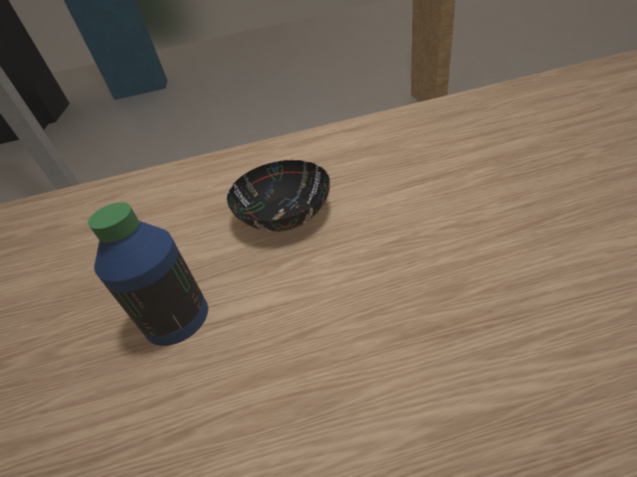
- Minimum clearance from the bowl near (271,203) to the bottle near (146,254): 78 mm
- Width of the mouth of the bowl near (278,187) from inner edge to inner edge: 114 mm
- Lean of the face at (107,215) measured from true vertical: 90°
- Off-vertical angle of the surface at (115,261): 35°
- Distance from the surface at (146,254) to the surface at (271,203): 204 mm
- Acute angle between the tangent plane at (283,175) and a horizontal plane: 57°
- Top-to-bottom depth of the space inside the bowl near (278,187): 36 mm
